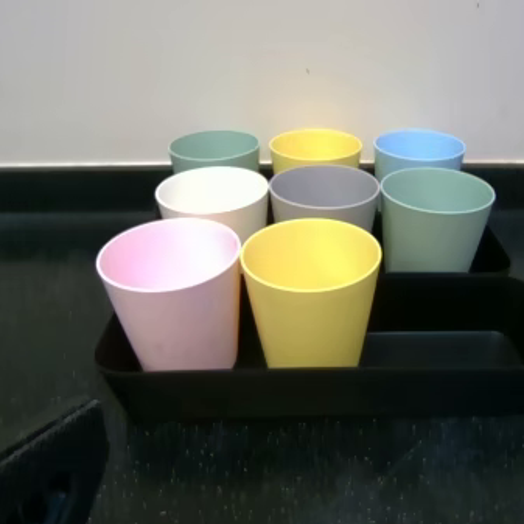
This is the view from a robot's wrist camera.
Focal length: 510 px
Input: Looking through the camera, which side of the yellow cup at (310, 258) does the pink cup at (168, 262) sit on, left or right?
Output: left
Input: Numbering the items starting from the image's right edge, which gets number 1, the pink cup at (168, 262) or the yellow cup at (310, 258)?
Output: the yellow cup
